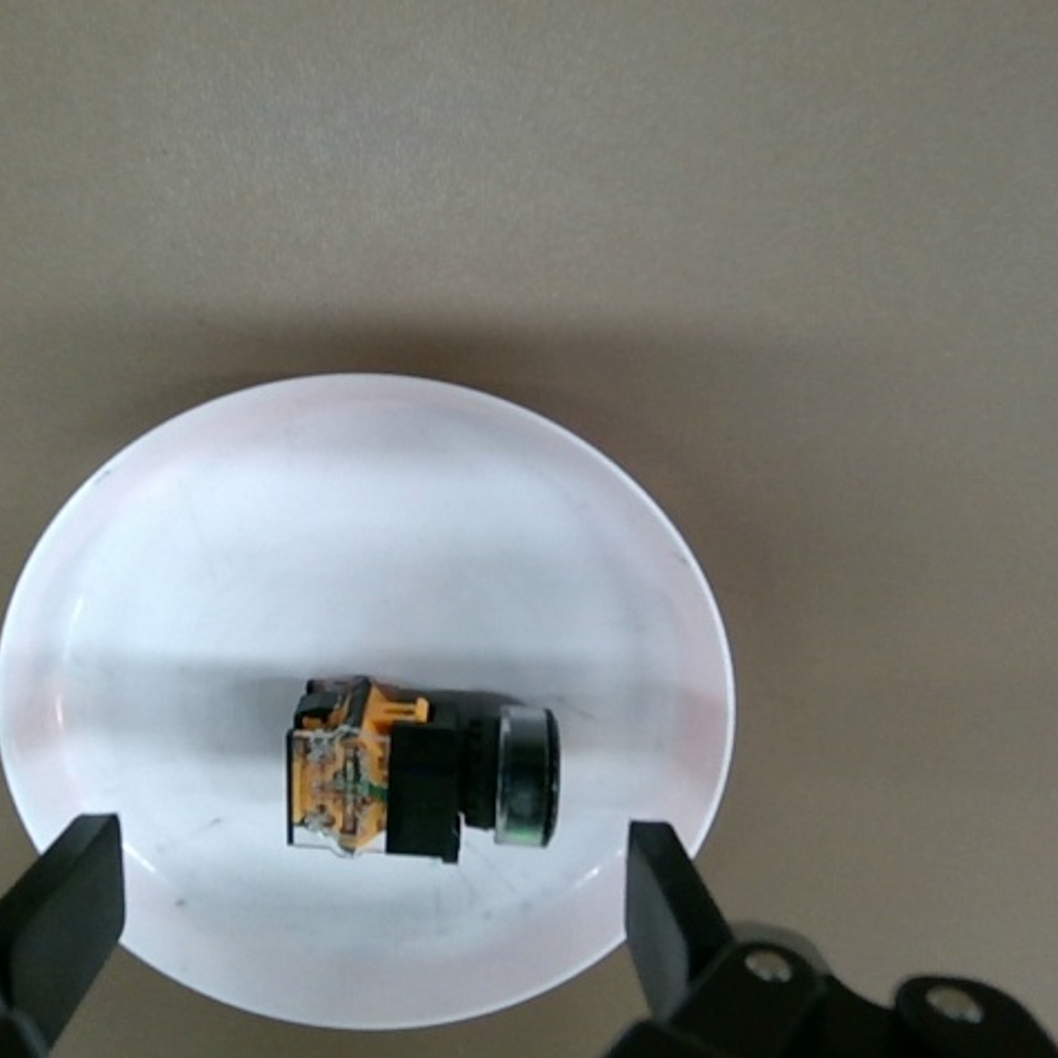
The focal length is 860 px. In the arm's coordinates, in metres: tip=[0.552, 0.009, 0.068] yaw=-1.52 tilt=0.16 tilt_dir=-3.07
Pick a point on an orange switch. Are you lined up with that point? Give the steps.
Orange switch: at (390, 767)
Where the gripper would land: (392, 714)
Offset right in the picture ≈ 0.000 m
Offset up in the picture ≈ -0.009 m
Picture right, in the arm's axes = (cos(yaw), sin(yaw)) = (cos(-1.52), sin(-1.52)) = (0.051, -0.999)
Picture up, in the arm's axes = (-sin(yaw), cos(yaw)) = (0.999, 0.051)
Move = offset right × picture right + offset up × picture up = 0.000 × (0.051, -0.999) + (-0.009) × (0.999, 0.051) = (-0.009, 0.000) m
Target = tip + move = (0.552, 0.009) + (-0.009, 0.000) = (0.543, 0.009) m
Length of the move = √((-0.009)² + 0.000²) = 0.009 m
Lined up (within 0.02 m)? 0.009 < 0.02, so yes
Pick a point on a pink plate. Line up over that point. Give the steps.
Pink plate: at (367, 550)
Where the gripper would land: (392, 714)
Offset right in the picture ≈ -0.005 m
Offset up in the picture ≈ 0.037 m
Picture right, in the arm's axes = (cos(yaw), sin(yaw)) = (cos(-1.52), sin(-1.52)) = (0.051, -0.999)
Picture up, in the arm's axes = (-sin(yaw), cos(yaw)) = (0.999, 0.051)
Move = offset right × picture right + offset up × picture up = -0.005 × (0.051, -0.999) + 0.037 × (0.999, 0.051) = (0.037, 0.007) m
Target = tip + move = (0.552, 0.009) + (0.037, 0.007) = (0.589, 0.016) m
Length of the move = √(0.037² + 0.007²) = 0.038 m
Lined up before the move (within 0.02 m)? 0.038 ≥ 0.02, so no
